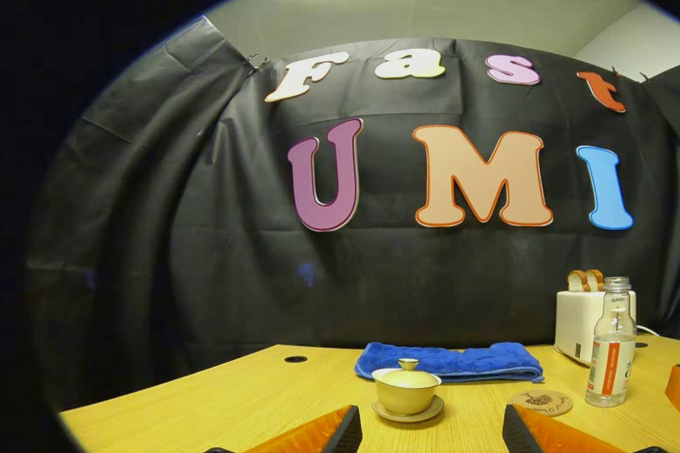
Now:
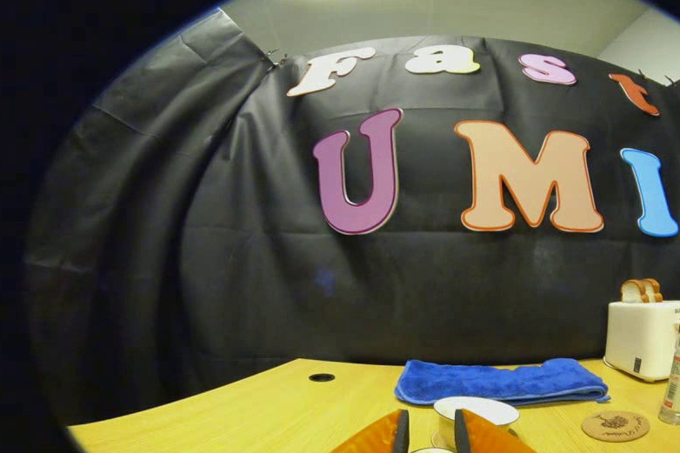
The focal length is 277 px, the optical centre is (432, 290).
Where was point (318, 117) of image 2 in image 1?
[292, 123]
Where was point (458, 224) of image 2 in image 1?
[413, 221]
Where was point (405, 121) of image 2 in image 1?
[368, 128]
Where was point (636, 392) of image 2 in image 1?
[575, 376]
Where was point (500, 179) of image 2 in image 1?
[452, 179]
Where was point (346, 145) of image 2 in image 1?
[316, 151]
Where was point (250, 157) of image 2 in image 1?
[231, 161]
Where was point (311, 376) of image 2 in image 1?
[286, 359]
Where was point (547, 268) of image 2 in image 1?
[498, 260]
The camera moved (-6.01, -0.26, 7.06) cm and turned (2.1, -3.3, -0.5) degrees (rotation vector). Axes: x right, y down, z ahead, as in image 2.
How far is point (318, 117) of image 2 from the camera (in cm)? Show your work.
In image 1: (292, 123)
Lens distortion: too large to triangulate
Depth by eye ≈ 60.8 cm
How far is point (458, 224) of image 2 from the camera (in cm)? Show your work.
In image 1: (413, 221)
Lens distortion: too large to triangulate
Depth by eye ≈ 57.8 cm
